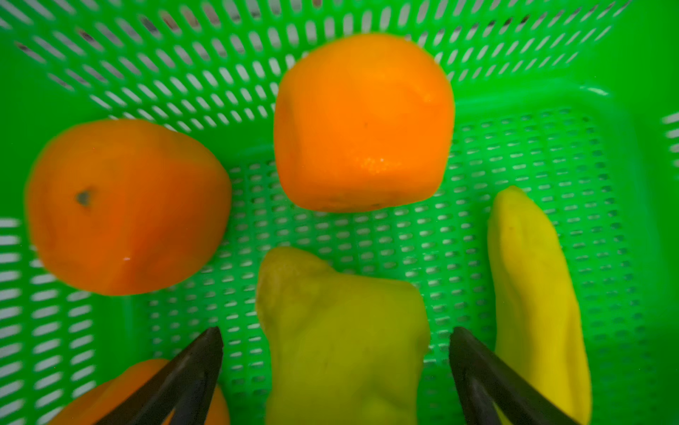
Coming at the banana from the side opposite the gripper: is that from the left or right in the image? Right.
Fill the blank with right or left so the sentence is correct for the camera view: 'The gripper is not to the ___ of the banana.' Right.
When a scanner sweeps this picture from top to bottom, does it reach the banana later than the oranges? Yes.
